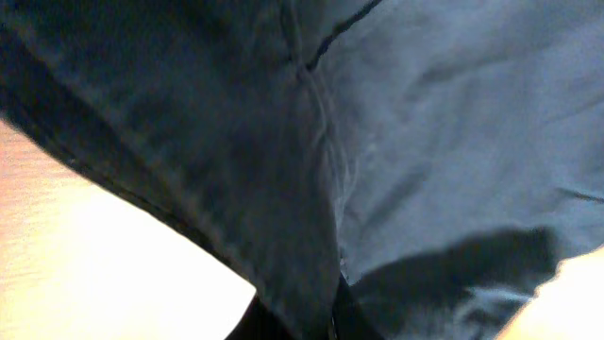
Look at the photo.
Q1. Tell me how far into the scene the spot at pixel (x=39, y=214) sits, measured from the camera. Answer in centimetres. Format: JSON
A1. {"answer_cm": 11.5}

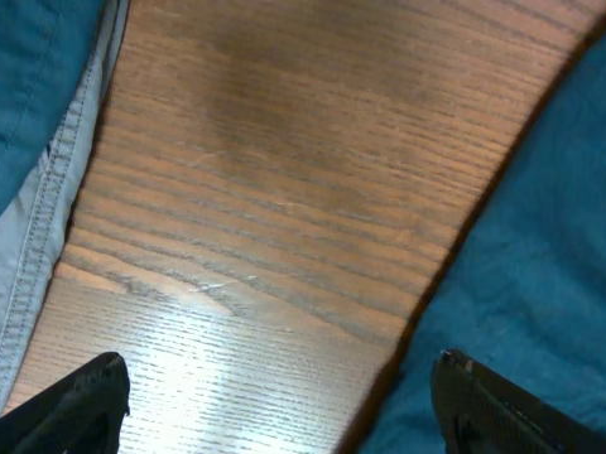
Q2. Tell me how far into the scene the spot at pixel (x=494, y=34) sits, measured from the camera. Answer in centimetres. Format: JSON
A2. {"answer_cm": 24.1}

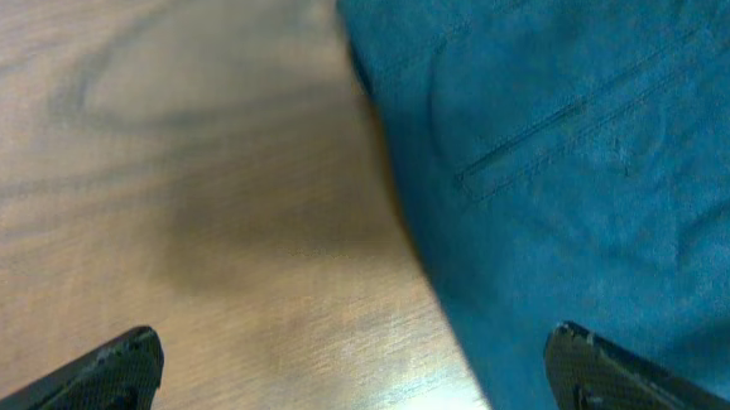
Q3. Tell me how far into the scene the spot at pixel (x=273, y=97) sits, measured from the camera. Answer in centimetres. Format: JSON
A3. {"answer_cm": 19.6}

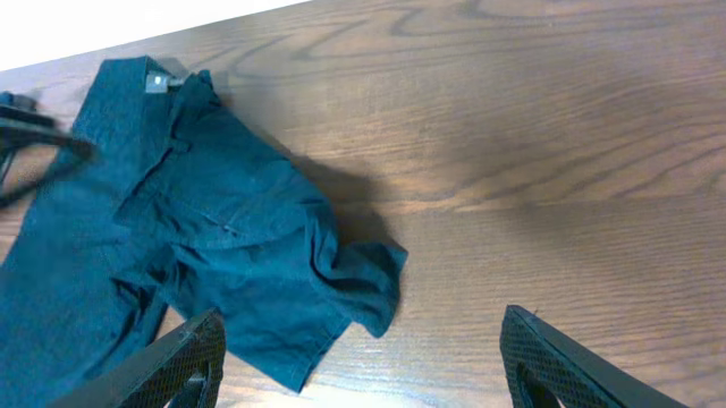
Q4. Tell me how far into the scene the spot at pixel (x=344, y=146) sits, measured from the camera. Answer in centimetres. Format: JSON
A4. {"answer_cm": 43.7}

